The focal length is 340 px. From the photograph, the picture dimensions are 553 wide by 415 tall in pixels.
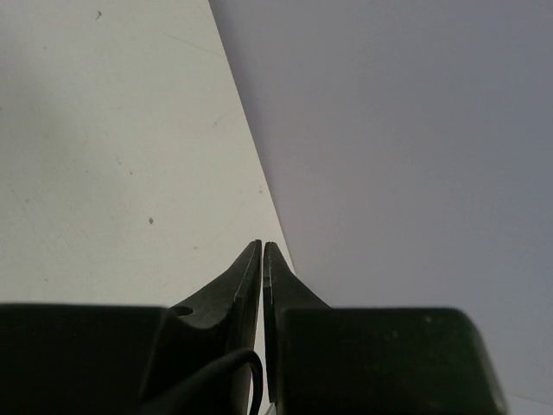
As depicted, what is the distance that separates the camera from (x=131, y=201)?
1.143ft

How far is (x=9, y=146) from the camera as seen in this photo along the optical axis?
260 mm

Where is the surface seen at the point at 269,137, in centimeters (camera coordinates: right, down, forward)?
(-1.2, -11.5, 51.4)

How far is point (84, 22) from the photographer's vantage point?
306mm

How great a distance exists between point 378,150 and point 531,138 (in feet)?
0.536

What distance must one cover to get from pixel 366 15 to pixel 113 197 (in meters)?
0.333

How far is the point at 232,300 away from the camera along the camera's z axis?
8.4 centimetres

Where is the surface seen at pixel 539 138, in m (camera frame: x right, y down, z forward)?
(0.275, -0.077, 0.350)

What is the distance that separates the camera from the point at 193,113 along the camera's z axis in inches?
16.43

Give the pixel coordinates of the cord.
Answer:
[257,367]

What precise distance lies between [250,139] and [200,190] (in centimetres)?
12.9

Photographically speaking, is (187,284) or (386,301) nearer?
(187,284)

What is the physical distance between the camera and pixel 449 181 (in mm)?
417

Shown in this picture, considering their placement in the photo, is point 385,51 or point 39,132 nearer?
point 39,132

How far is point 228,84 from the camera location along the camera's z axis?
1.541 ft

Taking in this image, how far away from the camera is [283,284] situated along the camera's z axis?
0.313 feet

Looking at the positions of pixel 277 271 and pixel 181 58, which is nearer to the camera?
pixel 277 271

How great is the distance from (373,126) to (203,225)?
0.822ft
